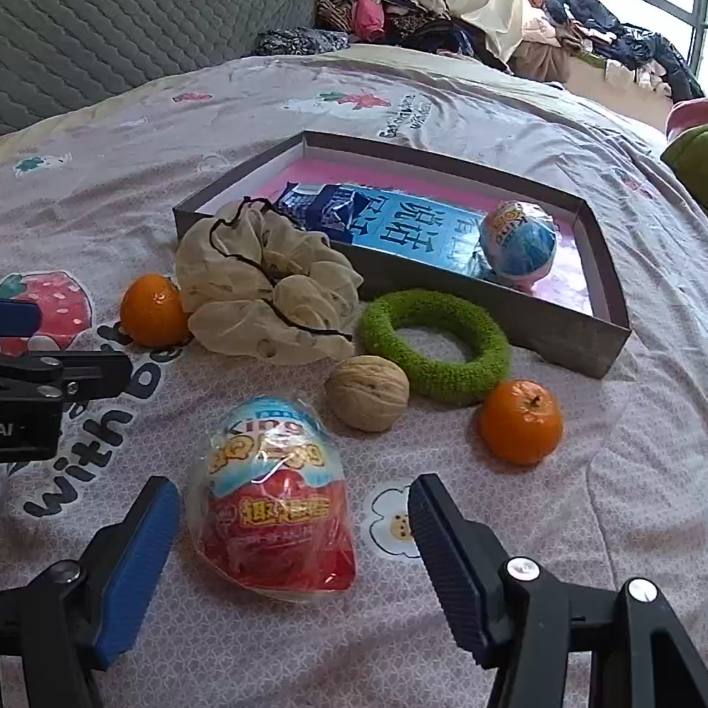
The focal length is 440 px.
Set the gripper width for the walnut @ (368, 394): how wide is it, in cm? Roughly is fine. Approx. 3 cm
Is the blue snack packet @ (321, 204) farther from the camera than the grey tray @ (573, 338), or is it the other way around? The blue snack packet
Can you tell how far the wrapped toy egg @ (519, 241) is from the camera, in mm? Approx. 236 mm
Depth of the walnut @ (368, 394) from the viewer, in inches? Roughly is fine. Approx. 7 in
